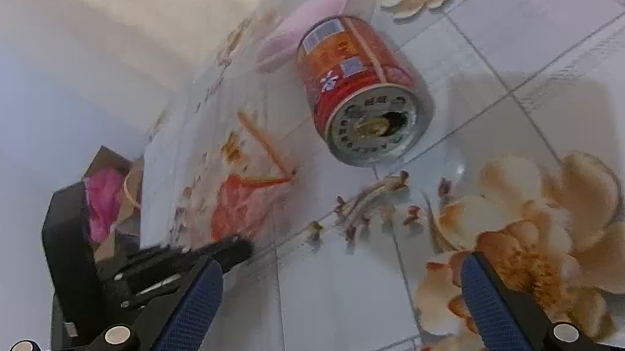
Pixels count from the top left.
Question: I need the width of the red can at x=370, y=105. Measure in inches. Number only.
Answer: 2.5

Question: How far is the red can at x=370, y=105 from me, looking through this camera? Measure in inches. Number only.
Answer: 7.7

